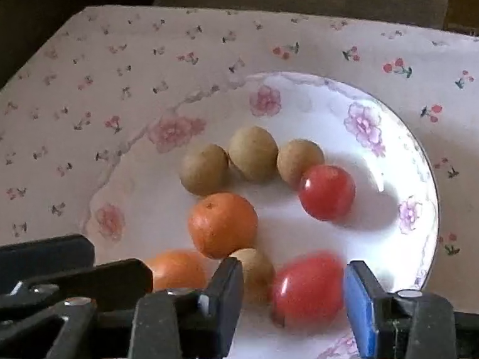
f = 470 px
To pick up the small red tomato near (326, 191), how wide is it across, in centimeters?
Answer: 2.7 cm
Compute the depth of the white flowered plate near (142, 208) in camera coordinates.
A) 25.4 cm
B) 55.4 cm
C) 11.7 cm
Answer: A
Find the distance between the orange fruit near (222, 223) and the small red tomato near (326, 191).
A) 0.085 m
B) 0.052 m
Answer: B
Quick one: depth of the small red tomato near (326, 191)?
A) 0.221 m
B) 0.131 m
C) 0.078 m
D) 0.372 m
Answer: A
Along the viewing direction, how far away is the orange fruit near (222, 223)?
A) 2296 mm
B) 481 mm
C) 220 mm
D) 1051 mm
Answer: C
